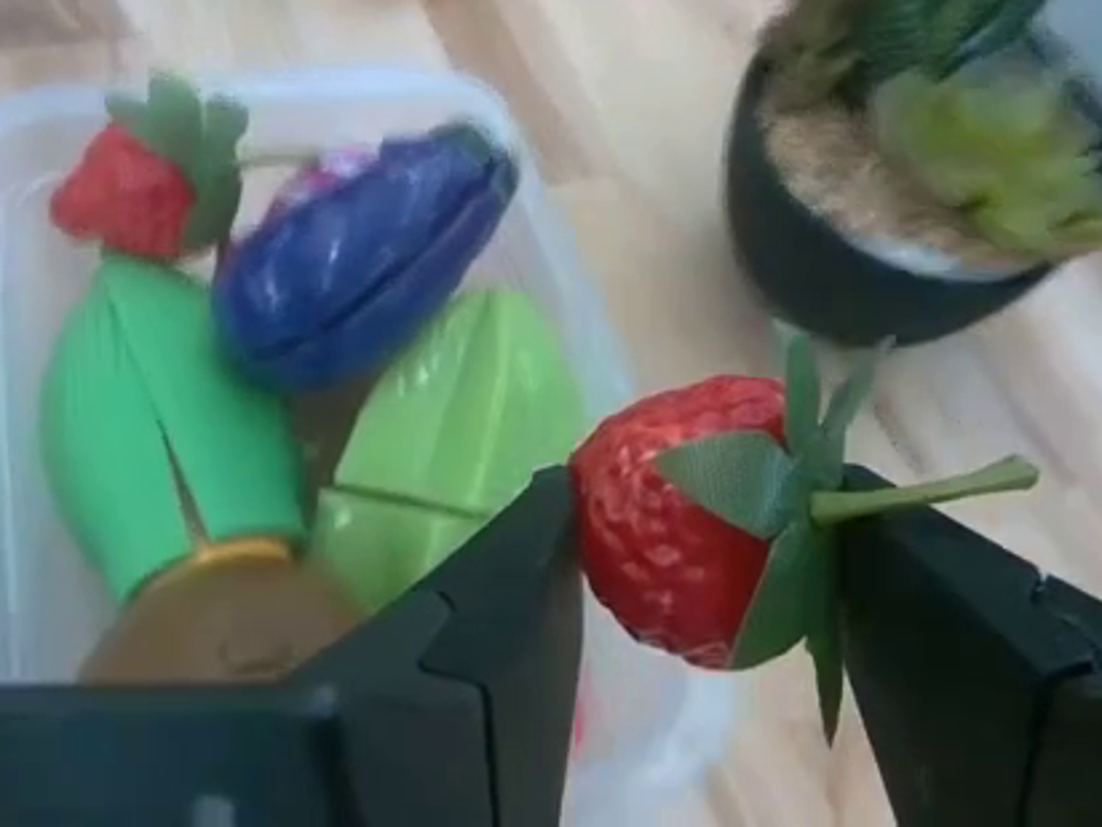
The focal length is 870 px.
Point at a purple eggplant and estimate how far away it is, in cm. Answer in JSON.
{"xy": [335, 279], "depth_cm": 15.8}
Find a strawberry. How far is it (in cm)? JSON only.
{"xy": [145, 199], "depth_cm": 18.0}
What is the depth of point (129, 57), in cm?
26.3
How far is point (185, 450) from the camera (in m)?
0.15
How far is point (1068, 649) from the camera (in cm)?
6.1
